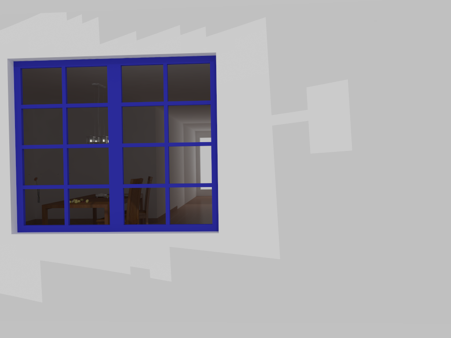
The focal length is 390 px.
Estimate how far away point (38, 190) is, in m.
5.522
